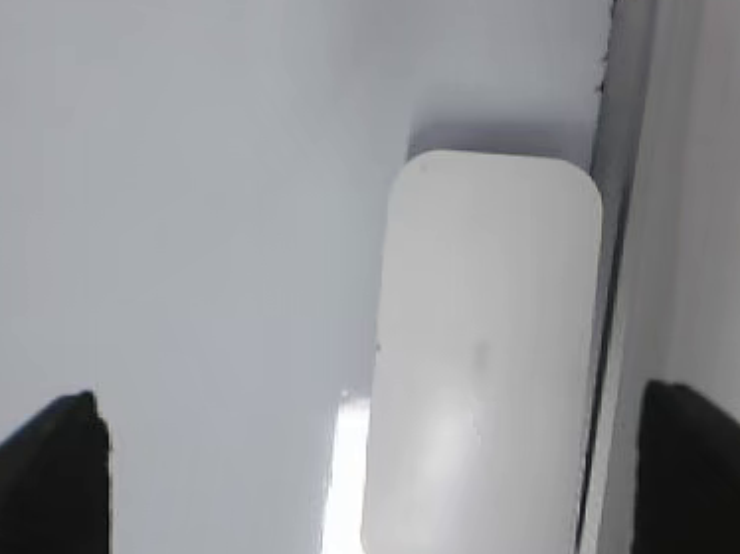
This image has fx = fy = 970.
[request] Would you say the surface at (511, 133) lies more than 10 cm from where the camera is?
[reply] yes
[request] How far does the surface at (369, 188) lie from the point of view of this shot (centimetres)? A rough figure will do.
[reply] Somewhere near 31 cm.
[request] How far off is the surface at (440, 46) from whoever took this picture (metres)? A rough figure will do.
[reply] I'd say 0.30 m.
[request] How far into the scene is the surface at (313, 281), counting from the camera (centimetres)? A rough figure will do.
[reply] The surface at (313, 281) sits about 32 cm away.
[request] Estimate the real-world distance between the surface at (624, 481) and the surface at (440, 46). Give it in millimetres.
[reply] Close to 153 mm.
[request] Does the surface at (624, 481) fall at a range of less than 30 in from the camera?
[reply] yes
